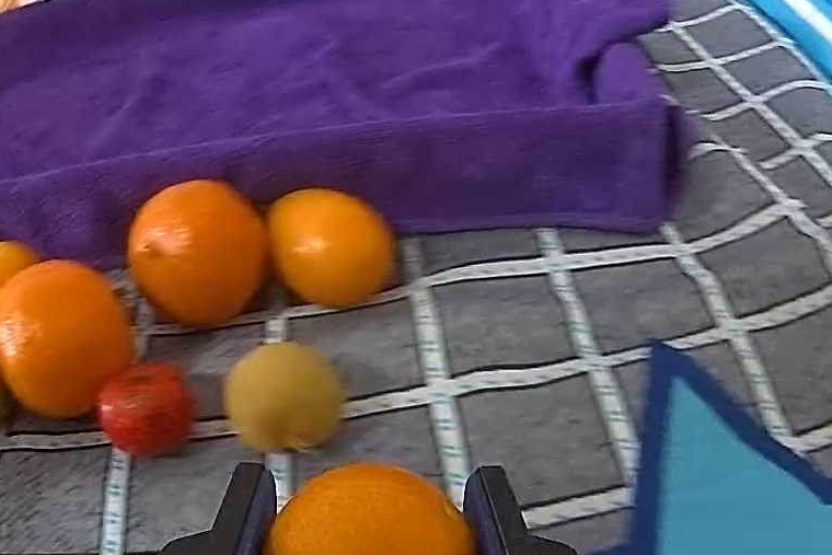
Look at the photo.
What does the yellow fruit at (280,395) measure across? Tell me briefly.
Just about 2.8 centimetres.
Straight-line distance, the small red fruit at (147,409) to the purple towel at (469,79)? Tell me briefly.
I get 19.1 centimetres.
Which of the two, the purple towel at (469,79) or the small red fruit at (147,409), is further from the camera? Tell me briefly.
Farther: the purple towel
